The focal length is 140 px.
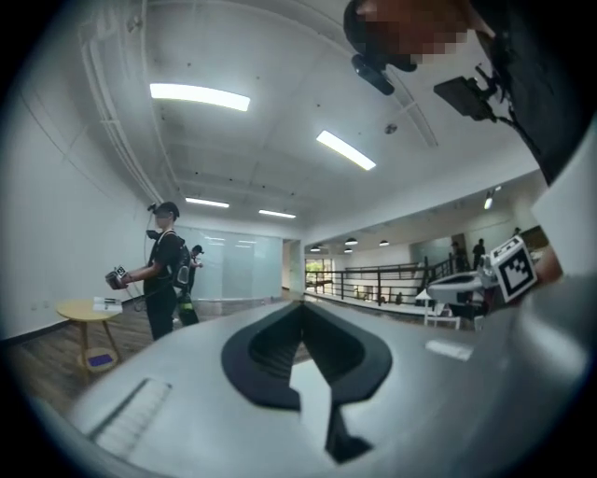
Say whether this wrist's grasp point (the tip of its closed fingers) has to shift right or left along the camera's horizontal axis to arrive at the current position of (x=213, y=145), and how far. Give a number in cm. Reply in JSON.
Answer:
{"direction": "left", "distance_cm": 175.8}

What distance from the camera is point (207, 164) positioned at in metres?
2.835

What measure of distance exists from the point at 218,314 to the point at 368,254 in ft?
16.465

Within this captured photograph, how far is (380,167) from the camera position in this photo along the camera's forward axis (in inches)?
118.54

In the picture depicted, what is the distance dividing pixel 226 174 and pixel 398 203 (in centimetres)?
418.0

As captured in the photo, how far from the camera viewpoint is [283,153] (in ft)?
9.144

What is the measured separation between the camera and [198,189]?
11.561ft

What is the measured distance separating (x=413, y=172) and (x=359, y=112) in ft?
5.370

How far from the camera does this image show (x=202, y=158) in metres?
2.597

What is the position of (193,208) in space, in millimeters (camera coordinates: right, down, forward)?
(-3300, -842, 3774)

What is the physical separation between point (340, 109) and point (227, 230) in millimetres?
4261

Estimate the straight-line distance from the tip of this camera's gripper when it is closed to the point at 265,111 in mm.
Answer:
2707

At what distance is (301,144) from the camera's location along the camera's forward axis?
8.380ft

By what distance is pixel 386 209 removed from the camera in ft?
9.411

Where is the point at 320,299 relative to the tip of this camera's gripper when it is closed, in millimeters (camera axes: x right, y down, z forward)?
(669, 2012, 4222)

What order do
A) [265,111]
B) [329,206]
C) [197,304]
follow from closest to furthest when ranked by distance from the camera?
[265,111]
[197,304]
[329,206]

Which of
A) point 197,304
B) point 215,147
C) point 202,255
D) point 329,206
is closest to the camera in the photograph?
point 215,147

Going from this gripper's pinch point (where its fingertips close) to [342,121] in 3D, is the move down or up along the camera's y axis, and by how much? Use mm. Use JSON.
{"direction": "up", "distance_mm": 2026}

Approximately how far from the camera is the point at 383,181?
9.648 feet

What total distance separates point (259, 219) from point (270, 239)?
0.799 m

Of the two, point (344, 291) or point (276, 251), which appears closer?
point (344, 291)

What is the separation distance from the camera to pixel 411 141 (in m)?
2.113

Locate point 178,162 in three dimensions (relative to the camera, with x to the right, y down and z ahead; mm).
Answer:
(-2884, -1739, 2545)

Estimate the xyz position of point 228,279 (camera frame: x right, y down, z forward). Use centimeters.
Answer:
(-216.0, 133.2, 391.5)

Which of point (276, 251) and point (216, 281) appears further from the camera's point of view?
point (276, 251)

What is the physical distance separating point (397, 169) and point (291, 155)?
2.404 metres

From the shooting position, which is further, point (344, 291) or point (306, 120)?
point (344, 291)
